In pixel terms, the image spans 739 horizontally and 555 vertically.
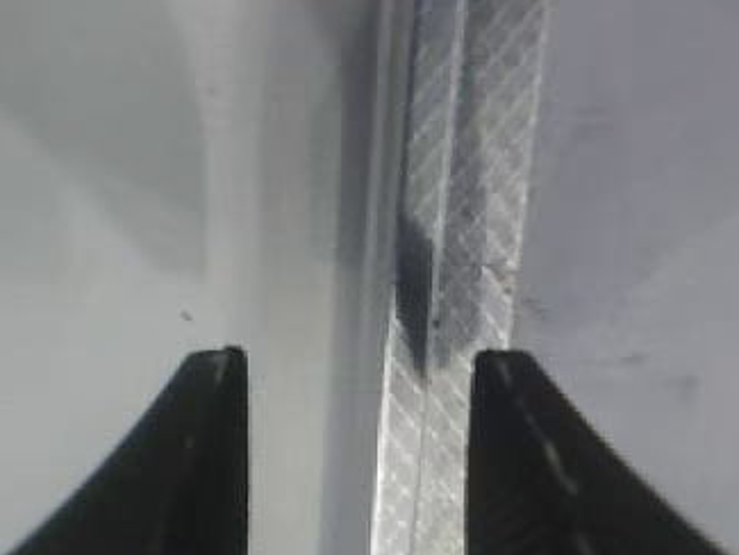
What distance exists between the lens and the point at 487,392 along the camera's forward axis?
109mm

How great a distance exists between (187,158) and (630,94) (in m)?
0.05

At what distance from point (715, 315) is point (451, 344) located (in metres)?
0.04

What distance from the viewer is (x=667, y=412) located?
0.16 metres

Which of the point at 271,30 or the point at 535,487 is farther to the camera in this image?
the point at 271,30

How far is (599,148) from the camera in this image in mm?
136

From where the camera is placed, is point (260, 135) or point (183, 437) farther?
point (260, 135)

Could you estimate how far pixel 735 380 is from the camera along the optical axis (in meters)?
0.16

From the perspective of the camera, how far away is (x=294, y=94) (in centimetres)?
13.0

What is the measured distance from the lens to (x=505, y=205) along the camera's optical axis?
137mm

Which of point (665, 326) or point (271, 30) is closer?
point (271, 30)

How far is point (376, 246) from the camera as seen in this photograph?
0.14 m

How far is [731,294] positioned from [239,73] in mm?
71

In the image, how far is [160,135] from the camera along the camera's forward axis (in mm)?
129

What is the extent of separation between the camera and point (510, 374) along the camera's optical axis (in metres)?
0.11

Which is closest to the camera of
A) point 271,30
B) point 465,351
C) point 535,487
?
point 535,487

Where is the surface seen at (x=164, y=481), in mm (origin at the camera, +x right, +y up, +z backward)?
(-16, -16, -91)

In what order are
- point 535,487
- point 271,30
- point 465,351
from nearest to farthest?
point 535,487, point 271,30, point 465,351

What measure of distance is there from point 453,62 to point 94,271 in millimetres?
50

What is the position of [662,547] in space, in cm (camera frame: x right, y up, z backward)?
(2.1, -1.9, -8.4)

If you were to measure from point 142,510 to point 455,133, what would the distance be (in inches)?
2.47

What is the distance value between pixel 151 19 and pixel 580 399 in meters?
0.08

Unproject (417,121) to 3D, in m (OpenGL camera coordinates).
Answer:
(0.006, 0.018, -0.131)
